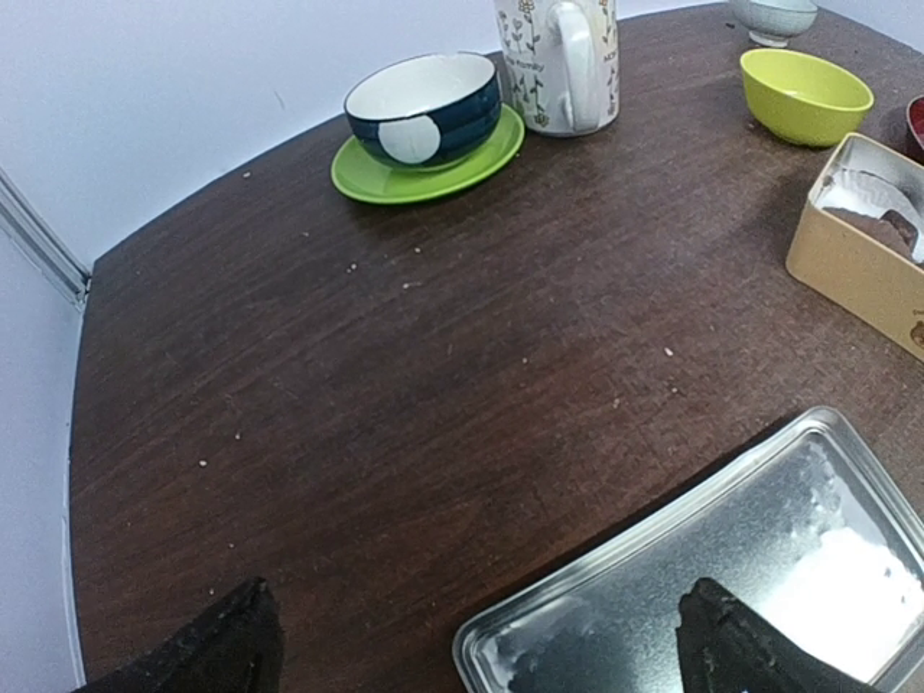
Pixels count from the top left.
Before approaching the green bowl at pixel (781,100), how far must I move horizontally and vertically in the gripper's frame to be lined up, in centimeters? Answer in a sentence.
The sideways and vertical offset from the gripper's axis to the green bowl at pixel (781,100) is 21.5 centimeters to the right and 14.7 centimeters up.
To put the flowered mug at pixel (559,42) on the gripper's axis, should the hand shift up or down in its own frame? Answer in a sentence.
In the gripper's frame, pointing straight at the flowered mug at pixel (559,42) requires the gripper to move up.
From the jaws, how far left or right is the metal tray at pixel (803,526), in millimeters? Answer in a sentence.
With respect to the gripper tips, the lateral displacement of the metal tray at pixel (803,526) is 135 millimeters to the right.
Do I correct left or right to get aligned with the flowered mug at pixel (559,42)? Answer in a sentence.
Measured against the claw, the flowered mug at pixel (559,42) lies right.
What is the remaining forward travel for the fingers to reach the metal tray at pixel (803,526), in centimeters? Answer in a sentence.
In the gripper's forward direction, the gap from the tips to the metal tray at pixel (803,526) measures 5.8 centimeters.
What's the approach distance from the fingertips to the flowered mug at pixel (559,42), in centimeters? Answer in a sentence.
Projected onto the approach axis, the distance from the fingertips to the flowered mug at pixel (559,42) comes to 26.8 centimeters.
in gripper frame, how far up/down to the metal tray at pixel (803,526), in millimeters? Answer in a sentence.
The TCP, moving up or down in the end effector's frame to center on the metal tray at pixel (803,526), needs to go 43 millimeters down.
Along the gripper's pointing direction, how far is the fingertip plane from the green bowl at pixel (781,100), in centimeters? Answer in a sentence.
Counting only the direction the gripper points, the green bowl at pixel (781,100) is ahead of the jaw tips by 25.7 centimeters.
